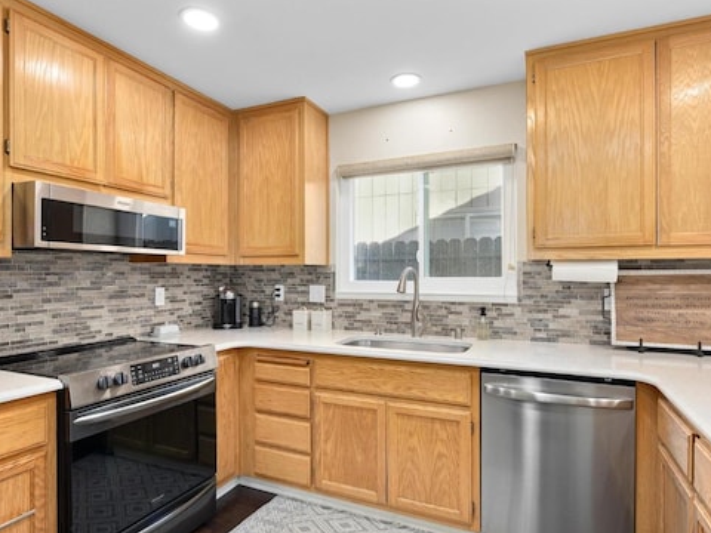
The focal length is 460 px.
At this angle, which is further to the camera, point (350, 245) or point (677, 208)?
point (350, 245)

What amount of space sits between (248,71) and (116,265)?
4.42ft

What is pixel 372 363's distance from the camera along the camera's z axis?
7.78 feet

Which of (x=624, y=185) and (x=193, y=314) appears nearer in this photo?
(x=624, y=185)

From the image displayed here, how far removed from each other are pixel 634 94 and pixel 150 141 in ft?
8.09

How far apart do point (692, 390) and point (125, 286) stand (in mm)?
2814

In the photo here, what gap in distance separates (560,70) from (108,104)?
2.25 m

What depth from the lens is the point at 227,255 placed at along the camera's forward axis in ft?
10.3

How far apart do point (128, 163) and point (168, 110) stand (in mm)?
456

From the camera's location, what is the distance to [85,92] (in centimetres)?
221

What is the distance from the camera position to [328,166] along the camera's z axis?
3.30 metres

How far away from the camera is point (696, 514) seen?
4.56 feet

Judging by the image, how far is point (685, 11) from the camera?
2.01 meters

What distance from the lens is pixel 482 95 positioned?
282cm

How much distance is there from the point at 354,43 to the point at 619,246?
1.60 metres

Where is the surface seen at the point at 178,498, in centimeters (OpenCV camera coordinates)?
(-84, 110, 216)

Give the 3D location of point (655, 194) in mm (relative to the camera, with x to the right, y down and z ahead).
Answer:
(1364, -325, 2120)

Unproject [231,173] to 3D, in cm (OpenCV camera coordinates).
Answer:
(-85, -63, 320)

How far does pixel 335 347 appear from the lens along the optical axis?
2.45m

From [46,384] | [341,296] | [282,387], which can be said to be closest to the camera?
[46,384]

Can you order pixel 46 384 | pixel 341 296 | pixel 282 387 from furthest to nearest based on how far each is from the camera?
pixel 341 296, pixel 282 387, pixel 46 384

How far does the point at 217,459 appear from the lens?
8.13 ft
